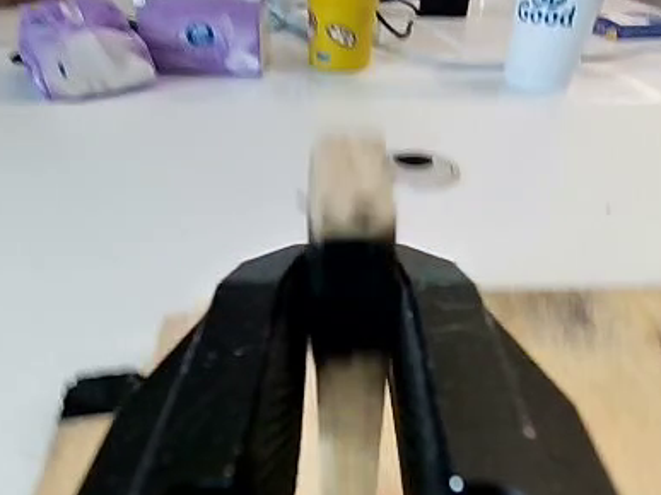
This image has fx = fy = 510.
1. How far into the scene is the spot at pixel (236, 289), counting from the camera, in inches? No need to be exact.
Its depth is about 3 inches.
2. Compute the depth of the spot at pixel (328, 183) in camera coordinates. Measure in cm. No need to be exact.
Roughly 8 centimeters.
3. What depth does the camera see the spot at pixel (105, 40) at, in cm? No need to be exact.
Estimated at 45 centimeters.
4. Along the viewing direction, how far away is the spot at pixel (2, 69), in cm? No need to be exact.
It's about 51 centimeters away.
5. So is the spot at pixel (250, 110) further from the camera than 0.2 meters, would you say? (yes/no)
yes
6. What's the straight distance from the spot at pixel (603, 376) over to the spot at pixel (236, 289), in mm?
About 162 millimeters apart.
